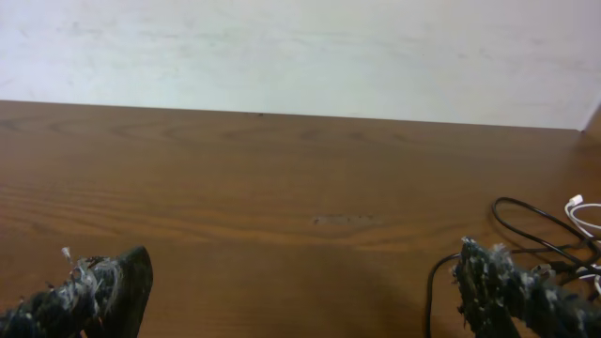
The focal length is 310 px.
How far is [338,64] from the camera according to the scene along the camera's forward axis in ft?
1.84

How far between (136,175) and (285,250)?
24.2 centimetres

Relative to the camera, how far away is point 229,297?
0.875 ft

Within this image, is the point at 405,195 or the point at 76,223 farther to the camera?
the point at 405,195

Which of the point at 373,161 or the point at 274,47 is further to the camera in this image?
the point at 274,47

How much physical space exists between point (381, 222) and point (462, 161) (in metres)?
0.22

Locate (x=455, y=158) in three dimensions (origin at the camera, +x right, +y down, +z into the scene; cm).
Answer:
(25.7, -1.5, 49.2)

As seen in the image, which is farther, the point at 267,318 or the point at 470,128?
the point at 470,128

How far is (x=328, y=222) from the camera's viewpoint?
1.159 feet

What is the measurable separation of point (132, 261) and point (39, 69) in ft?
2.26

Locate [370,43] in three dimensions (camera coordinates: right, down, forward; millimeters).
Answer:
(130, -221, 542)

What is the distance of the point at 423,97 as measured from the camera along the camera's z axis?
0.59 m

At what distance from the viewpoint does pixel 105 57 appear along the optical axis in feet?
1.84

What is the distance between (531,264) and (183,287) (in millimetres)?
349

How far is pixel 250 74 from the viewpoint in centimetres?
57.1

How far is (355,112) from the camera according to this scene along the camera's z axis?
60.8 centimetres

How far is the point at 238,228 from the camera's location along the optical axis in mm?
339
